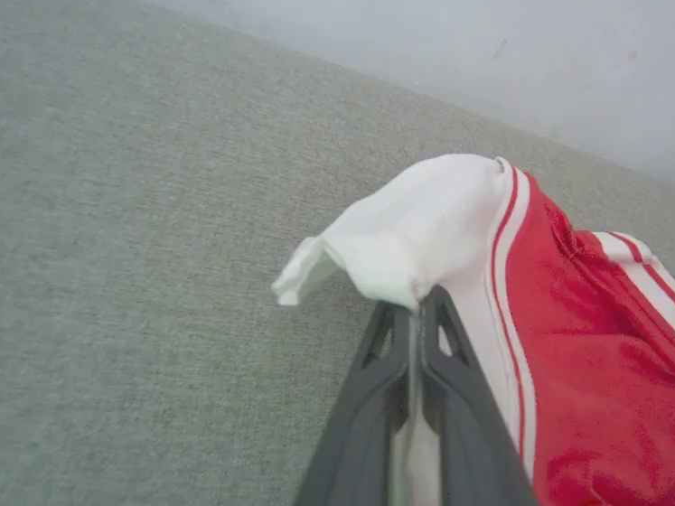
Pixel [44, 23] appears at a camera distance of 25.1 cm.
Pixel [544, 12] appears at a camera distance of 35.7 cm.
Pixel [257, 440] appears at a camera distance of 15.4 cm.
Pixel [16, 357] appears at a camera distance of 15.5 cm.
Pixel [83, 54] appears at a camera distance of 24.2 cm.
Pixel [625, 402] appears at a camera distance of 17.6 cm.
